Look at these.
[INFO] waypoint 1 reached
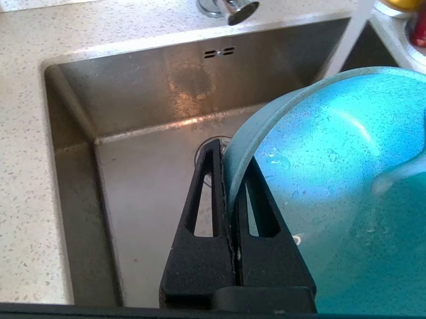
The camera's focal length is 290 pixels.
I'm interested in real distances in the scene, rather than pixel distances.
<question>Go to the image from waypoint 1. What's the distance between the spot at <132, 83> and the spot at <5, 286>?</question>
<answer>0.311 m</answer>
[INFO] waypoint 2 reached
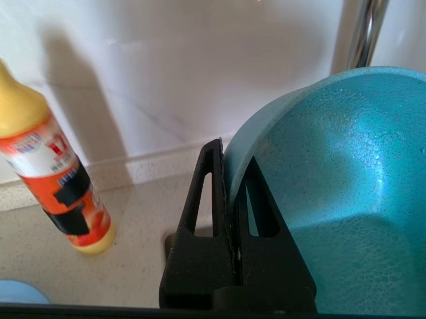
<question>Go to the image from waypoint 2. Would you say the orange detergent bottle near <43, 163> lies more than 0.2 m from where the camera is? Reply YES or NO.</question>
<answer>YES</answer>
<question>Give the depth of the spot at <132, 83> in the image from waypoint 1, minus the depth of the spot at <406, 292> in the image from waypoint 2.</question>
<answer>0.289 m</answer>
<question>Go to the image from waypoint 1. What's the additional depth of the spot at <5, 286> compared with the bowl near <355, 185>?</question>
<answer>0.075 m</answer>
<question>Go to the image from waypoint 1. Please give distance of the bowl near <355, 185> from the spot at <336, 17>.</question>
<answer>0.385 m</answer>
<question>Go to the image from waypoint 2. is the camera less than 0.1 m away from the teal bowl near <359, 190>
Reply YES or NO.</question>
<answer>NO</answer>
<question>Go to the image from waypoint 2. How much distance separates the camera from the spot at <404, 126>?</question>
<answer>0.156 m</answer>
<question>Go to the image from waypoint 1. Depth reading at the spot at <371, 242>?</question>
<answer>0.170 m</answer>
